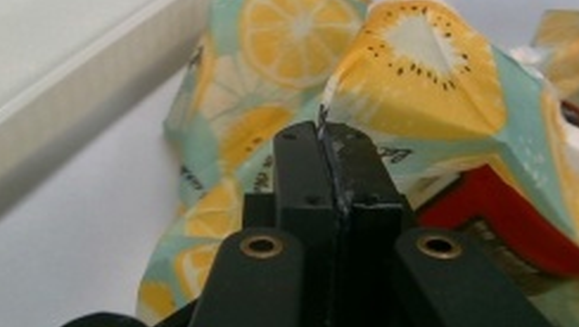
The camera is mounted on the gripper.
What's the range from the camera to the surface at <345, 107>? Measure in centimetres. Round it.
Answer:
Its depth is about 13 cm.
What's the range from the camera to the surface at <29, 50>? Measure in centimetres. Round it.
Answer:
Its depth is about 21 cm.
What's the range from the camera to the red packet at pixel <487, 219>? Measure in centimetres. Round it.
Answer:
Its depth is about 17 cm.
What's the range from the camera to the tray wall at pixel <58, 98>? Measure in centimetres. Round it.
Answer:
Its depth is about 18 cm.
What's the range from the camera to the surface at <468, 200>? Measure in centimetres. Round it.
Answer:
Its depth is about 18 cm.
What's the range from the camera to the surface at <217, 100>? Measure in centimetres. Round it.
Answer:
Its depth is about 19 cm.
